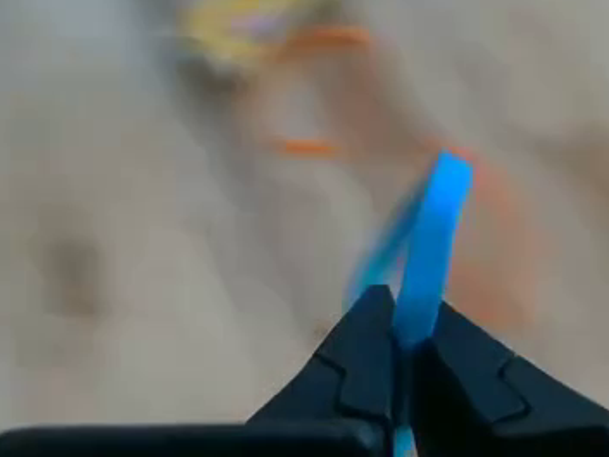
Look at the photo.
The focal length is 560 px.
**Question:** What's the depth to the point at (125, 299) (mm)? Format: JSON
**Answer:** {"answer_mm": 215}

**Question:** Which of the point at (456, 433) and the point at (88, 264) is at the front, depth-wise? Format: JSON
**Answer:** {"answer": "point at (456, 433)"}

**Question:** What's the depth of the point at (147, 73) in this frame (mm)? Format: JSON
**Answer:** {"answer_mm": 247}

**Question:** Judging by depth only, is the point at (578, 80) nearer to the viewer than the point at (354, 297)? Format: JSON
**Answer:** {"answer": false}

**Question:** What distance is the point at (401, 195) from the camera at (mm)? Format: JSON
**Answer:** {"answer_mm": 231}

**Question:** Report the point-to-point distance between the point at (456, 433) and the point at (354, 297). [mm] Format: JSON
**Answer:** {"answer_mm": 148}

